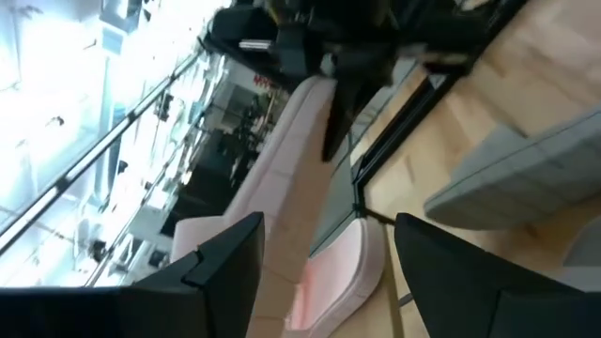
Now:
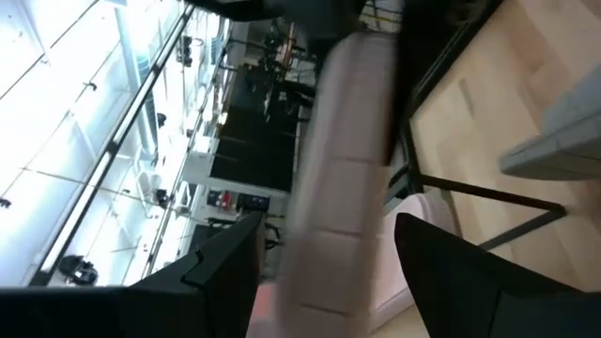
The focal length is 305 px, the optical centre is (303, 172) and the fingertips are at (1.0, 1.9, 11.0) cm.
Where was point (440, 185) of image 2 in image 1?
[379, 218]
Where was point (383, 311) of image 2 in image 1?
[319, 326]
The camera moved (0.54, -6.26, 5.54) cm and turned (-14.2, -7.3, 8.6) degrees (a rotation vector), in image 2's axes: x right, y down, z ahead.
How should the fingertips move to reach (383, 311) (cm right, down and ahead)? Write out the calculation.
Match in image 1: (319, 326)
Lens distortion: small
With the camera's turn undone = (319, 326) rotated by (14.2, 7.3, -8.6) degrees = (371, 236)
Disparity in y = 236 - 311 = -75 px
Pixels from centre = 236 - 172 = 64 px
Depth = (focal length * move down - pixels from centre * move ahead) / disparity = (305 * (-6.26) - 64 * 5.54) / (-75) = (-1909.3 - 354.56) / (-75) = -2263.86 / (-75) = 30.2 cm
Right of the camera = (x - centre x) * depth / focal length = (383 - 303) * 30.2 / 305 = 7.9 cm
Down from the camera = (y - centre y) * depth / focal length = (311 - 172) * 30.2 / 305 = 13.8 cm
Offset = (right, down, depth) - fingertips = (7.9, 13.8, 30.2) - (1.0, 1.9, 11.0) = (6.9, 11.9, 19.2) cm
If I closed now, would that point be between the fingertips? no
